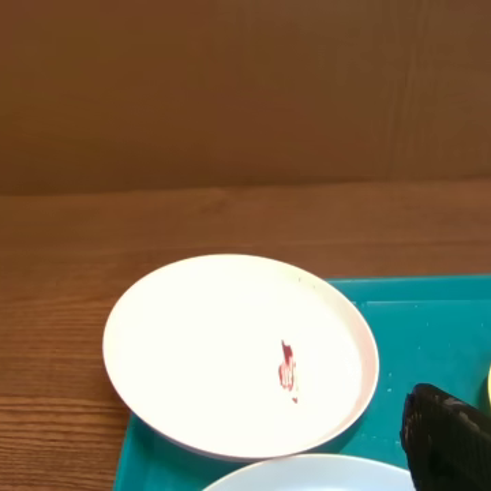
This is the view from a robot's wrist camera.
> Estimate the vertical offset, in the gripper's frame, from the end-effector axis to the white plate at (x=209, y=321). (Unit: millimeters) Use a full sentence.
The up/down move of the end effector in its own frame that lines it up with the white plate at (x=209, y=321) is 130 mm down.
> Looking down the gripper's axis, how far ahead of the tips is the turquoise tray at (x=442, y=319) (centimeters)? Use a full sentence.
The forward distance from the fingertips along the tool axis to the turquoise tray at (x=442, y=319) is 21.3 cm.
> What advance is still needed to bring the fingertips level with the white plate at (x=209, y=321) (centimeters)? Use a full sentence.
The approach depth from the fingertips to the white plate at (x=209, y=321) is about 21.2 cm.
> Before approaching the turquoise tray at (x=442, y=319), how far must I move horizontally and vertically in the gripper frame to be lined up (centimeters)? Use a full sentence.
To center the turquoise tray at (x=442, y=319) on the tool axis, the gripper moves 19.7 cm right and 13.0 cm down.
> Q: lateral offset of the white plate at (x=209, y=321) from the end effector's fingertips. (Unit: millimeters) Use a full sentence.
Measured left/right from the fingertips, the white plate at (x=209, y=321) sits 16 mm right.
